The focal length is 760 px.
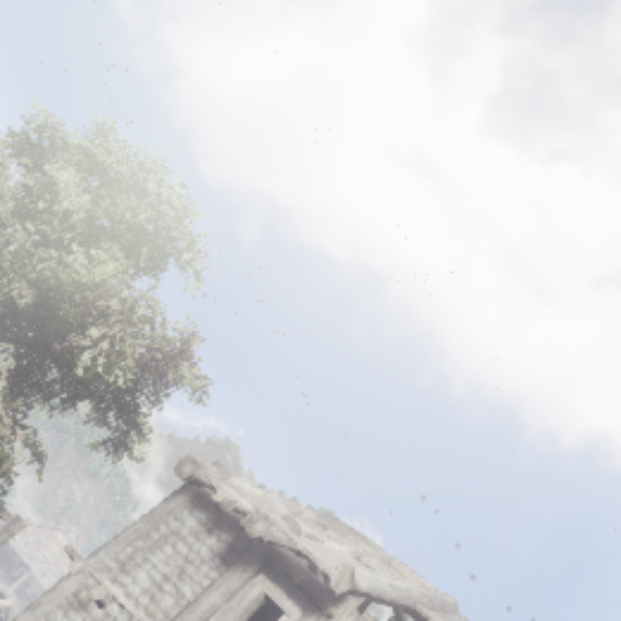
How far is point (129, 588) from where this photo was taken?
59.7 feet

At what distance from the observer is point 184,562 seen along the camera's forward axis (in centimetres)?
1847

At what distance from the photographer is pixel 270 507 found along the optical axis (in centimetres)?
1961

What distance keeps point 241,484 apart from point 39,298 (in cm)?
695

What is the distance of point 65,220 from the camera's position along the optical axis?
2153 cm

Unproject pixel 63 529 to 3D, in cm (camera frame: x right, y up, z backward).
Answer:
(-1929, -1642, -7086)

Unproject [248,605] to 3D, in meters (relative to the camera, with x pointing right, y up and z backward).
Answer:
(-1.06, -5.68, -17.54)

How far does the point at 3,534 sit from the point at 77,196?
843 cm

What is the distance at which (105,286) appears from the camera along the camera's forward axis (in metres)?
18.7

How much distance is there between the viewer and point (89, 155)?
72.8 feet

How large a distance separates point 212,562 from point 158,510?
1.95 m

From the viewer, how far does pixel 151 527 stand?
19208 millimetres

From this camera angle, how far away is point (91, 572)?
18489 mm

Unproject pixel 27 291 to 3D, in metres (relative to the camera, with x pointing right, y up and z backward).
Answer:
(-6.73, 0.76, -20.05)

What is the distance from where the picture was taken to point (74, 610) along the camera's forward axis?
59.2ft
